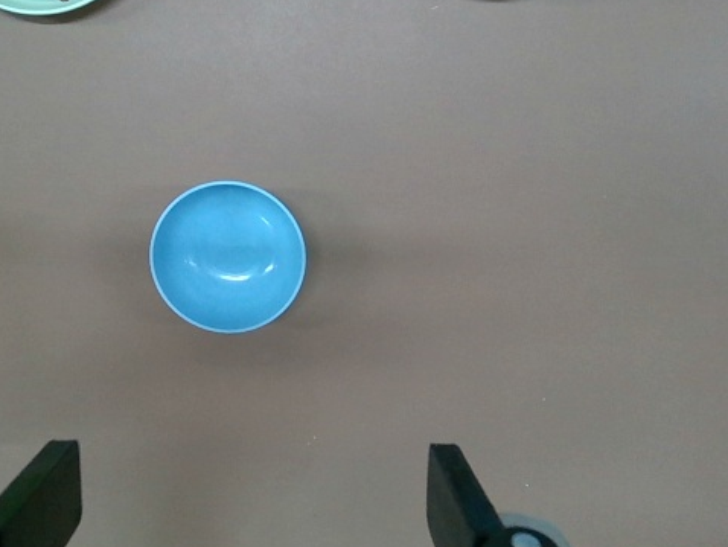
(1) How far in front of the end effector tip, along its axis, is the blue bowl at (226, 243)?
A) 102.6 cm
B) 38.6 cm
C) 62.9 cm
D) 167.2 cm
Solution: B
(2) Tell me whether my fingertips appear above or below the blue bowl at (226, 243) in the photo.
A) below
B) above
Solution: A
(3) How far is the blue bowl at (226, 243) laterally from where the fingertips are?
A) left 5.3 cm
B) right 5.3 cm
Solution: A
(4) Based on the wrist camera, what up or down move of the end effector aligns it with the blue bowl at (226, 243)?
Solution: up 2.0 cm
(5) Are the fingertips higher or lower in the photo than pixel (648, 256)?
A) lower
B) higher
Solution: A
